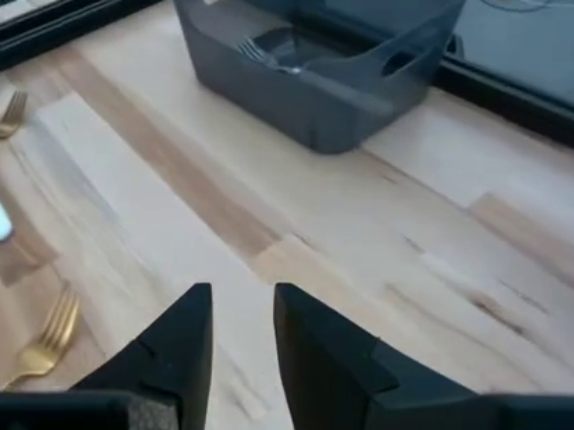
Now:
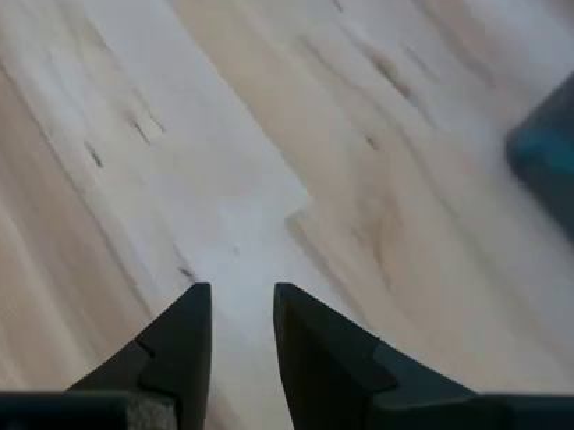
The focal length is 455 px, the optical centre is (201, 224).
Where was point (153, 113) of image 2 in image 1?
[253, 385]
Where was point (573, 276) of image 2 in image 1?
out of view
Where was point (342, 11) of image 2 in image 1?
[421, 251]
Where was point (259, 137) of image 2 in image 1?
hidden
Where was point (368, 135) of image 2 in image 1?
[493, 386]
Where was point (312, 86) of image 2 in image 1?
[413, 335]
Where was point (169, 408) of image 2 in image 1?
on the gripper
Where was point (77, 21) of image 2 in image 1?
[167, 294]
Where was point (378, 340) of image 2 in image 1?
on the gripper
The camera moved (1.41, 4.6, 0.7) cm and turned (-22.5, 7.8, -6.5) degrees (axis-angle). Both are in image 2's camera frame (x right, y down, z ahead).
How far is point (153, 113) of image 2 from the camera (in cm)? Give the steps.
In image 1: (253, 385)
Lens distortion: small
Without the rotation = (253, 385) rotated by (22.5, -7.8, 6.5) degrees = (181, 201)
Parallax in y = 201 - 113 = 88 px
Pixels from centre = 201 - 224 = -23 px
Depth = (focal length * move down - pixels from centre * move ahead) / parallax = (455 * 4.6 - (-23) * 0.7) / 88 = (2093 - (-16.1)) / 88 = 2109.1 / 88 = 24.0 cm
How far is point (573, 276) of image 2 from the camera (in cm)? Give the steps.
In image 1: out of view, so can't triangulate
Estimated depth: about 21.4 cm
